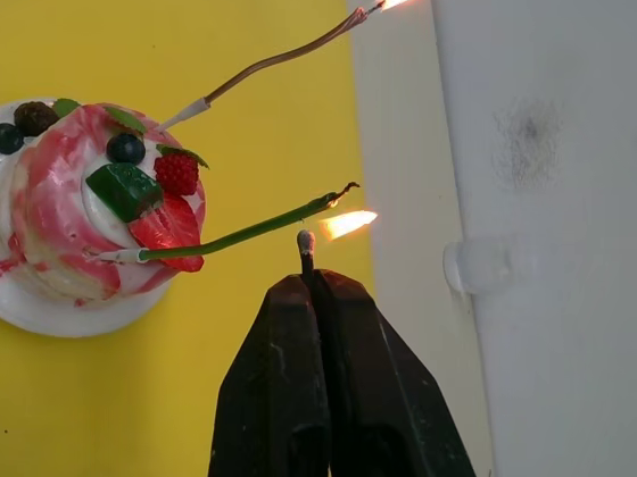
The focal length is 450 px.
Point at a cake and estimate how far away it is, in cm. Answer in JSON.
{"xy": [54, 222], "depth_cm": 16.6}
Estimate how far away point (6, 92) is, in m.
0.225
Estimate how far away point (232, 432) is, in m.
0.061
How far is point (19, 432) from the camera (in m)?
0.206
